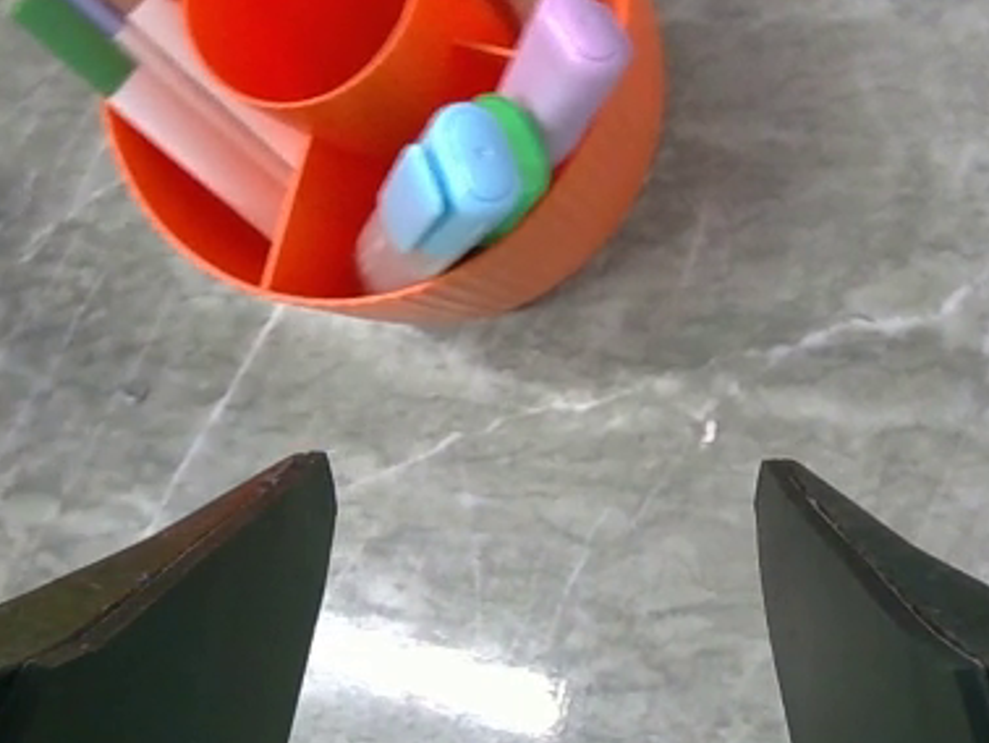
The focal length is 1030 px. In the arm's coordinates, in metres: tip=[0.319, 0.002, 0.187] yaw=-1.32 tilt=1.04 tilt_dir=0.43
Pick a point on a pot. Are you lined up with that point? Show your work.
Pot: at (571, 179)
Going straight down, the gripper lands at: (731, 487)
Error right in the picture ≈ -0.026 m
Error up in the picture ≈ 0.076 m
Picture right, in the arm's axes = (cos(yaw), sin(yaw)) = (cos(-1.32), sin(-1.32)) = (0.248, -0.969)
Picture up, in the arm's axes = (-sin(yaw), cos(yaw)) = (0.969, 0.248)
Move = error right * picture right + error up * picture up = -0.026 * (0.248, -0.969) + 0.076 * (0.969, 0.248) = (0.067, 0.044) m
Target = tip + move = (0.319, 0.002) + (0.067, 0.044) = (0.386, 0.046) m
Length of the move = sqrt(0.067^2 + 0.044^2) = 0.080 m
Lined up (within 0.02 m)? 0.080 >= 0.02, so no
